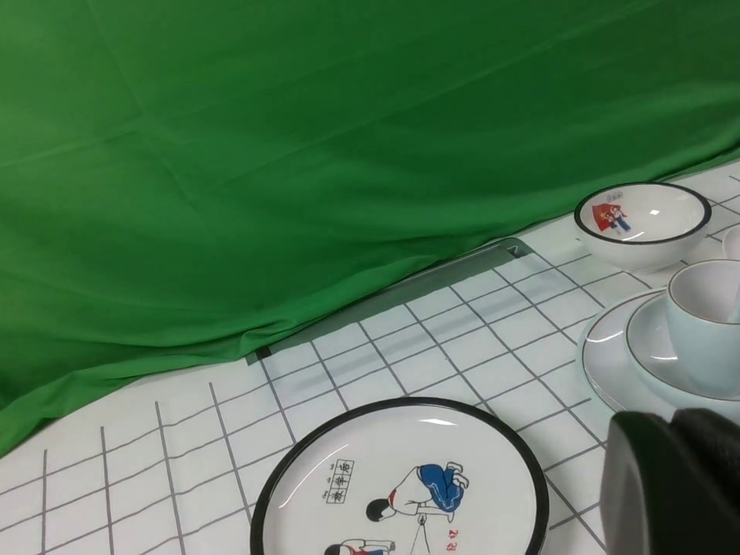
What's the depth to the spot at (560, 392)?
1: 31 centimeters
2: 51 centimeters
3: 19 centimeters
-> 2
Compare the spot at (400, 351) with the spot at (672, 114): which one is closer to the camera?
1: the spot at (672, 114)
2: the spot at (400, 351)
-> 2
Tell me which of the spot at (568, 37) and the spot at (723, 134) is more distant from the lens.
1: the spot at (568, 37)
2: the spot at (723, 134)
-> 2
